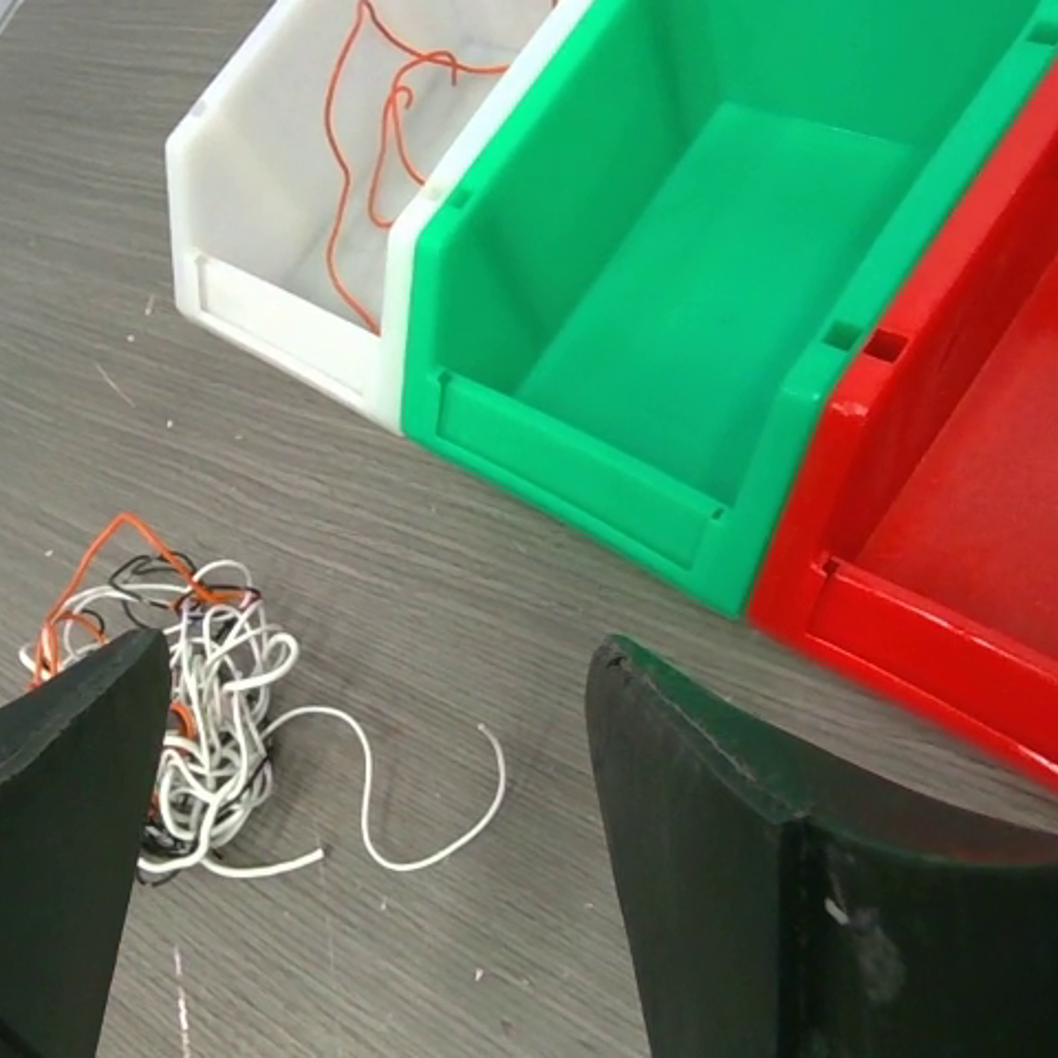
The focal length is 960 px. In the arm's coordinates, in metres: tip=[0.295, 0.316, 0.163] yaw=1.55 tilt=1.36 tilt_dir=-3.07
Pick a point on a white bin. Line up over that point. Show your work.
White bin: at (254, 175)
Going straight down, the gripper lands at: (583, 819)
Offset right in the image: about -0.089 m
Offset up in the image: about 0.232 m
Image right, in the arm's axes = (cos(yaw), sin(yaw)) = (cos(1.55), sin(1.55)) = (0.021, 1.000)
Image up, in the arm's axes = (-sin(yaw), cos(yaw)) = (-1.000, 0.021)
Move = offset right * image right + offset up * image up = -0.089 * (0.021, 1.000) + 0.232 * (-1.000, 0.021) = (-0.234, -0.084) m
New position = tip + move = (0.295, 0.316) + (-0.234, -0.084) = (0.061, 0.232) m
Distance to move = sqrt((-0.234)^2 + (-0.084)^2) = 0.249 m
Lined up to begin with (within 0.02 m)? 0.249 >= 0.02, so no
